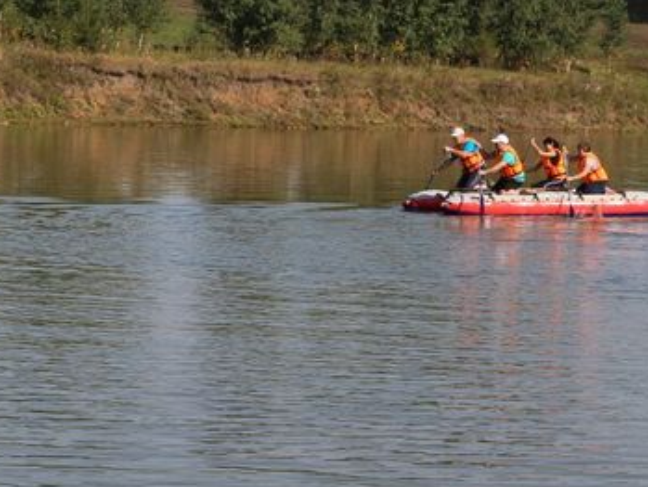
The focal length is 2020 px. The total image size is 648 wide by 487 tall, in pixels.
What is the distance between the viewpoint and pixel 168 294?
100ft

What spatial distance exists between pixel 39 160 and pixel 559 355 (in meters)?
41.5

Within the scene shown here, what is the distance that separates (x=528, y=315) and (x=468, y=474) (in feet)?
41.2

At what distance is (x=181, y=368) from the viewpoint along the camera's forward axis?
23031 millimetres

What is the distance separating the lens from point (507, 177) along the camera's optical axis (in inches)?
1909

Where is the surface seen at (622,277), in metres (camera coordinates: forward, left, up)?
(34.99, -5.19, -0.60)

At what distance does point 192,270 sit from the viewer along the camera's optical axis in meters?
34.2

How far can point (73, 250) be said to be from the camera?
37242 mm

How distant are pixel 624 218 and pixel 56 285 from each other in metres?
19.2

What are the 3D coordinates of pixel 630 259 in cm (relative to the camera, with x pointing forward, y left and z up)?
(3834, -582, -30)

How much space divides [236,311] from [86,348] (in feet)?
14.8

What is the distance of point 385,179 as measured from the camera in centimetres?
6142

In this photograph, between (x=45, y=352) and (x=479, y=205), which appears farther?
(x=479, y=205)

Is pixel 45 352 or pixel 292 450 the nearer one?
pixel 292 450

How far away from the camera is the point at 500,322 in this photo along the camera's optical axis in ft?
93.9

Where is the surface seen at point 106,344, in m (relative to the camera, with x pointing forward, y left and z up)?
(24.89, 2.68, -1.25)

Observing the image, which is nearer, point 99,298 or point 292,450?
point 292,450

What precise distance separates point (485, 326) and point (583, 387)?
5.66 meters

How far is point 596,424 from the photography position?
19.9 meters

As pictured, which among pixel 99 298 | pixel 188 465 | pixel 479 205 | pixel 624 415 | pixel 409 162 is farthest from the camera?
pixel 409 162

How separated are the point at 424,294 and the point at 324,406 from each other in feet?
36.6

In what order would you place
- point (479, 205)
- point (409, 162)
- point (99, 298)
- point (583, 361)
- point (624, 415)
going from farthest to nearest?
point (409, 162)
point (479, 205)
point (99, 298)
point (583, 361)
point (624, 415)

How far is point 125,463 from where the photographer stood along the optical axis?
17.2 metres
